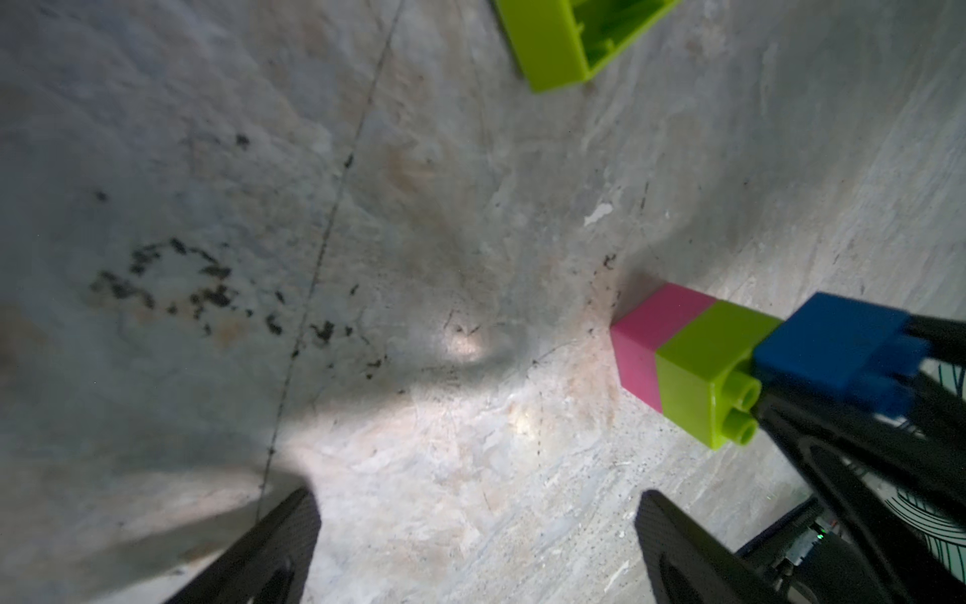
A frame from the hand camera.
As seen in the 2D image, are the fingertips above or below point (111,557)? In the 2D image, the fingertips are above point (111,557).
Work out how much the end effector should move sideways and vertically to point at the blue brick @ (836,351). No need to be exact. That's 102 millimeters right and 35 millimeters up.
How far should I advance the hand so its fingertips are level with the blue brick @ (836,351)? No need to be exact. That'd be 18 millimeters.
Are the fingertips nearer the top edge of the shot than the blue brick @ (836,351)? No.
